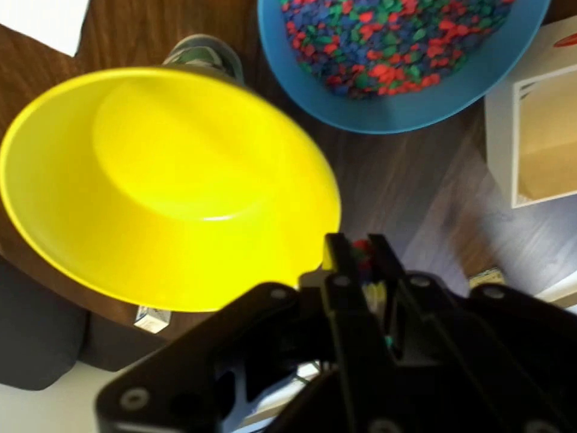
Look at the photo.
the point at (122,336) distance to camera: 1517 mm
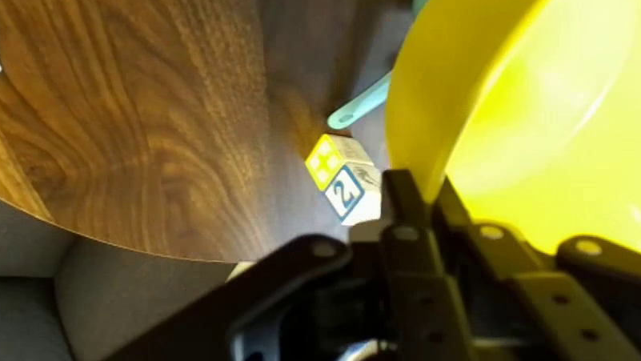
the point at (418,343) distance to camera: 88 mm
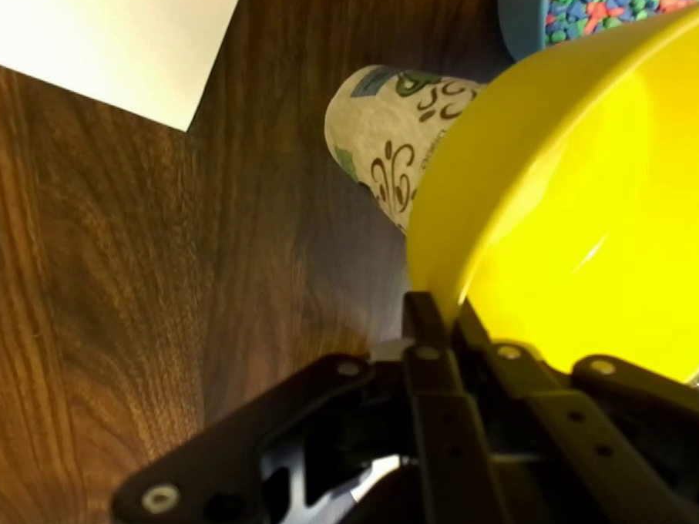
the point at (587,145) distance to camera: 238 mm
